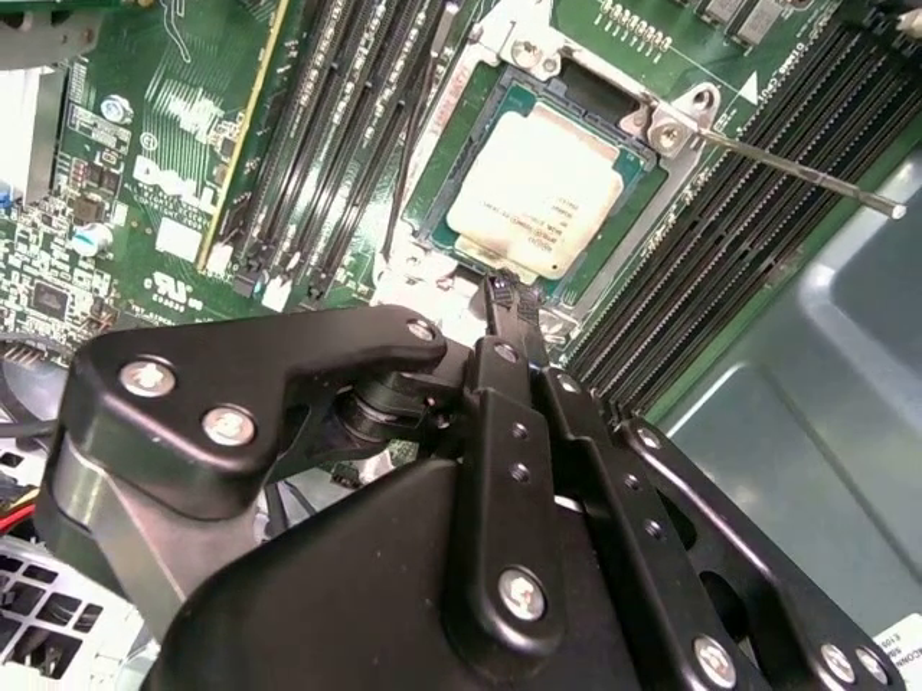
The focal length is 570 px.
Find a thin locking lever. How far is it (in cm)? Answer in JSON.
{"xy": [808, 177], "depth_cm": 11.9}
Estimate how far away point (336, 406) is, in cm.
11.3
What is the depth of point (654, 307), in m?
0.191
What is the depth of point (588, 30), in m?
0.152
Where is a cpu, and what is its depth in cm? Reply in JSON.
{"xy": [540, 186], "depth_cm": 16.7}
